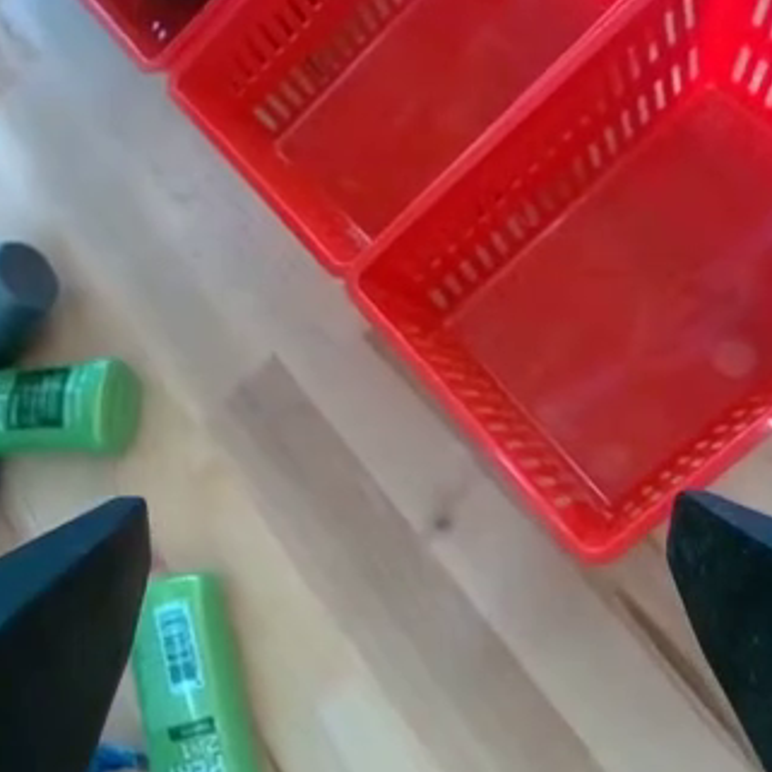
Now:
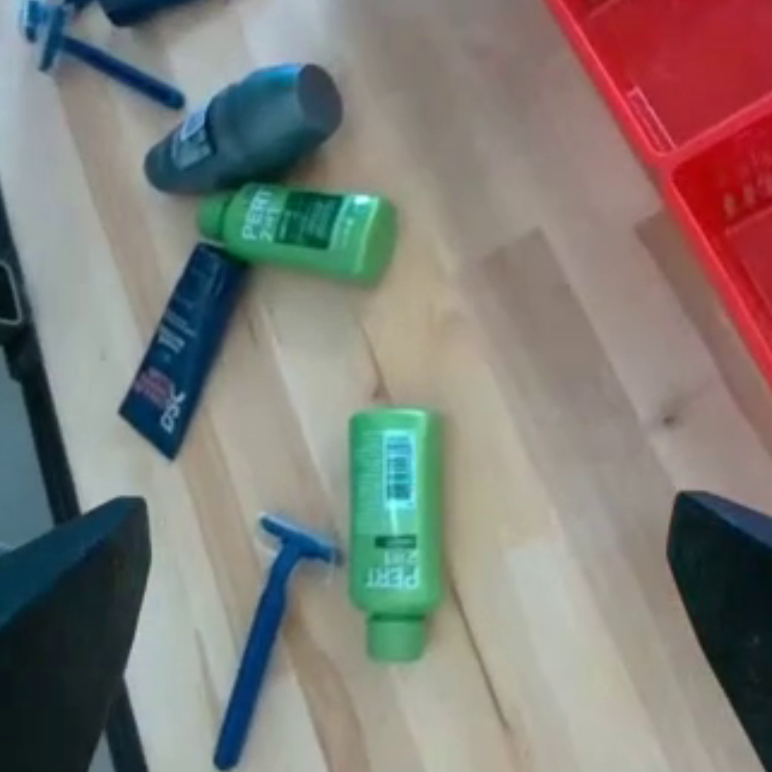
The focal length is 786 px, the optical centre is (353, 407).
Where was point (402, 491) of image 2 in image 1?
[189, 670]
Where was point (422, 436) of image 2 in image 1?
[198, 603]
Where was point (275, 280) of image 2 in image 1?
[25, 467]
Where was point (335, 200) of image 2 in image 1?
[62, 373]
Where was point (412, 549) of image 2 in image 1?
[211, 734]
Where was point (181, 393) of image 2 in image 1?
out of view
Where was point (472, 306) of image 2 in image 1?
[228, 450]
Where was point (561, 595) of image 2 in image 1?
[384, 739]
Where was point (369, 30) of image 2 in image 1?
[74, 196]
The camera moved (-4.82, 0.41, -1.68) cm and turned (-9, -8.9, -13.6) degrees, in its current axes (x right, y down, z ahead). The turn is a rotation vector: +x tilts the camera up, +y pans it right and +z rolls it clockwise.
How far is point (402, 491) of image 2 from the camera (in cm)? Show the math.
In image 1: (189, 670)
Lens distortion: small
Corrected for the turn = (189, 670) rotated by (9, 8.9, 13.6) degrees = (277, 506)
Shift in x = 277 - 402 = -125 px
Pixels from centre = 277 - 353 = -76 px
Depth = (focal length * move right - pixels from centre * move ahead) / shift = (786 * (-4.82) - (-76) * (-1.68)) / (-125) = (-3788.52 - 127.68) / (-125) = -3916.2 / (-125) = 31.3 cm
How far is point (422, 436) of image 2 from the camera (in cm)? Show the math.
In image 1: (198, 603)
Lens distortion: small
Corrected for the turn = (198, 603) rotated by (9, 8.9, 13.6) degrees = (298, 448)
Shift in x = 298 - 422 = -124 px
Pixels from centre = 298 - 353 = -55 px
Depth = (focal length * move right - pixels from centre * move ahead) / shift = (786 * (-4.82) - (-55) * (-1.68)) / (-124) = (-3788.52 - 92.4) / (-124) = -3880.92 / (-124) = 31.3 cm
